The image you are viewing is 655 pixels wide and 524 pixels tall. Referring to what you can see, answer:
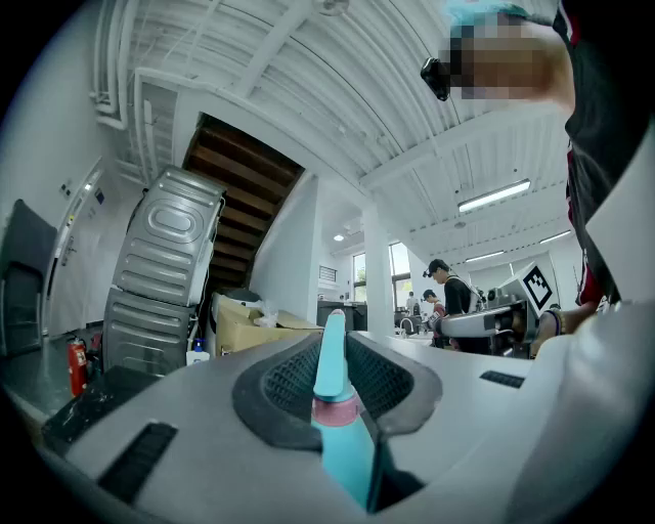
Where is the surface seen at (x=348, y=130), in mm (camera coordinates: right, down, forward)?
(195, -1363, 1348)

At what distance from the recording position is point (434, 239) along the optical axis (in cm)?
339.5

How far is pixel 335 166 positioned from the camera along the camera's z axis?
155.9 cm

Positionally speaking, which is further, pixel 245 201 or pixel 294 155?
pixel 245 201

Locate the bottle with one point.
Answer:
[337,410]

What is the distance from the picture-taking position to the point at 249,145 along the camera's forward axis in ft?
4.349

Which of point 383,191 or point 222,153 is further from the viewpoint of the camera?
point 383,191

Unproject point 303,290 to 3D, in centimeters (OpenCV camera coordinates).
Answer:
(-22.8, 26.6, 130.2)

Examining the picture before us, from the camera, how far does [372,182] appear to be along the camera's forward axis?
1.848 metres

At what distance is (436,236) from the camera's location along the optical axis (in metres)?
3.259

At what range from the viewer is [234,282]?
2.399 m

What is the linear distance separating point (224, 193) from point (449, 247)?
5.026m

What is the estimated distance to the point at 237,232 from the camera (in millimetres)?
1964

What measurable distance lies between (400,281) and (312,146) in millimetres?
4505

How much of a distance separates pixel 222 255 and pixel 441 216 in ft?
12.944

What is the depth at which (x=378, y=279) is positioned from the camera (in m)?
1.757

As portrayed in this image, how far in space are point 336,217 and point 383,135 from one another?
5.043 ft

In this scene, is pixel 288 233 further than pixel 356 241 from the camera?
No
